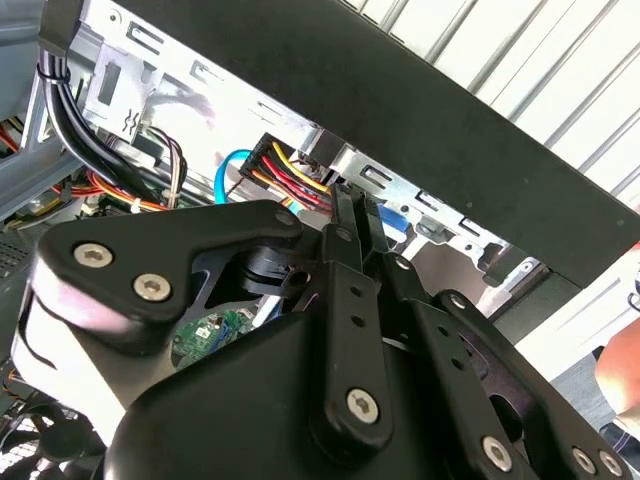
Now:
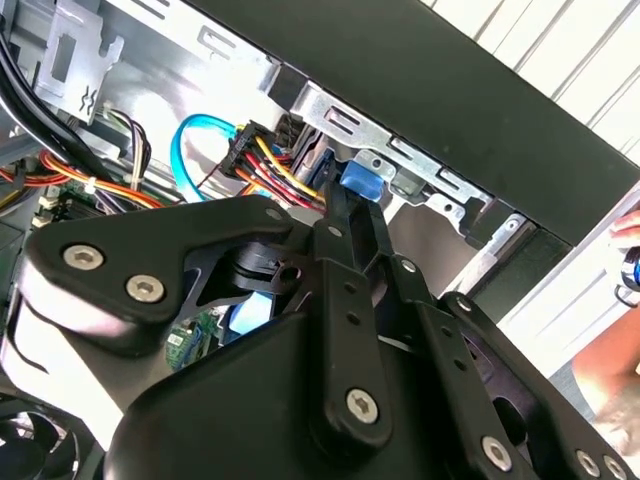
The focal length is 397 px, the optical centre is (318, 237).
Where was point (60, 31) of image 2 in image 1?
[106, 59]
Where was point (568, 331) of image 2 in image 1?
[579, 334]
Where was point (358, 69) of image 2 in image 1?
[393, 137]
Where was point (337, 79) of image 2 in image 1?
[373, 145]
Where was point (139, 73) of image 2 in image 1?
[175, 88]
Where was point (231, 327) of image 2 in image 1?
hidden
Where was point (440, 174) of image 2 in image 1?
[462, 223]
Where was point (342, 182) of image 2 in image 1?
hidden
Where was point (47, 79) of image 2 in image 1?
[94, 102]
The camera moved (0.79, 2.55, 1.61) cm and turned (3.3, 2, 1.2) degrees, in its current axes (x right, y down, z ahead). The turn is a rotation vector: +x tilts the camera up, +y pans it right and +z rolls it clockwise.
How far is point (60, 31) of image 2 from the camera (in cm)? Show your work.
In image 1: (106, 59)
Lens distortion: small
Without the rotation = (106, 59) rotated by (-3.3, -2, -1.2) degrees = (90, 87)
Shift in y = 87 - 31 = 56 px
Pixels from centre = 87 - 237 = -150 px
Depth = (focal length * move down - pixels from centre * move ahead) / shift = (397 * 2.55 - (-150) * 1.61) / 56 = (1012.35 - (-241.5)) / 56 = 1253.85 / 56 = 22.4 cm
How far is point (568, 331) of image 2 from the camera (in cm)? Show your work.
In image 1: (579, 334)
Lens distortion: small
Without the rotation = (579, 334) rotated by (-3.3, -2, -1.2) degrees = (566, 351)
Shift in y = 351 - 331 = 20 px
Pixels from centre = 351 - 237 = 114 px
Depth = (focal length * move down - pixels from centre * move ahead) / shift = (397 * 2.55 - 114 * 1.61) / 20 = (1012.35 - 183.54) / 20 = 828.81 / 20 = 41.4 cm
